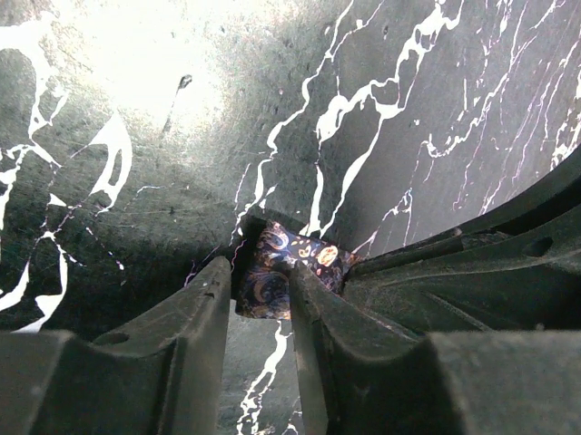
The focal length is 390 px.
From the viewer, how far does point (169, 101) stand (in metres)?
0.120

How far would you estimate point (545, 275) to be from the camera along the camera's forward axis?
0.139 m

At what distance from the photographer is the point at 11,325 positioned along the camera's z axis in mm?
108

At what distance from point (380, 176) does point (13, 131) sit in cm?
15.0

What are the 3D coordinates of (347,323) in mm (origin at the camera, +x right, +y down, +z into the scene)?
(12, 23, 85)

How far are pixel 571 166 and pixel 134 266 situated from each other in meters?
0.161

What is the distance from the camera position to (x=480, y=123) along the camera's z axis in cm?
23.5

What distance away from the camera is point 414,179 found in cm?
21.0

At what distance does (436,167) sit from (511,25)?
3.59 inches

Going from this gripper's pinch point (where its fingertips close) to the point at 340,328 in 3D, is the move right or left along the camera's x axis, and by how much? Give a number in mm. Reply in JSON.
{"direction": "right", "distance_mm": 23}

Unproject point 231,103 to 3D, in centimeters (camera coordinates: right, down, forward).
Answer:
(-2.0, -3.9, 13.3)

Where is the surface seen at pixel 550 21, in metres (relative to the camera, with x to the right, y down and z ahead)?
(0.160, -0.121, 0.252)

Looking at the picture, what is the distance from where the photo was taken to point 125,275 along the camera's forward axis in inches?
4.96

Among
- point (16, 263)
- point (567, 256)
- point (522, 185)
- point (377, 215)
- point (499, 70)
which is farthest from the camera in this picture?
point (522, 185)

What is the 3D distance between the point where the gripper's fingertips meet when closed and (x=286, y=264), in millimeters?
13

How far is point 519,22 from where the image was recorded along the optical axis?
231mm

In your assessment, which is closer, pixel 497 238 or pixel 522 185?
pixel 497 238

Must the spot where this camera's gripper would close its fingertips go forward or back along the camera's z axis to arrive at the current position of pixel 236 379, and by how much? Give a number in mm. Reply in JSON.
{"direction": "forward", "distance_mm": 22}

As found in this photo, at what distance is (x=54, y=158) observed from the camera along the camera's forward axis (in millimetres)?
104

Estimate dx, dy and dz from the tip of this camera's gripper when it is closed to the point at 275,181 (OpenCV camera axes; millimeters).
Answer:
(7, -33, 5)

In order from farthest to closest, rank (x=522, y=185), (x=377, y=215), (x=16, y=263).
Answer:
(x=522, y=185)
(x=377, y=215)
(x=16, y=263)

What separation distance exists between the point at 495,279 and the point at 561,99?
8.56 inches

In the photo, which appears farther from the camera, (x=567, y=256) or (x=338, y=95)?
(x=338, y=95)

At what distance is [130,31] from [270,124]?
0.057 m

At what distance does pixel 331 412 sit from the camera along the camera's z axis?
0.067 meters

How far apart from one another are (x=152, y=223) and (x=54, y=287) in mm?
35

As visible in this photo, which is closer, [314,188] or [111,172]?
[111,172]
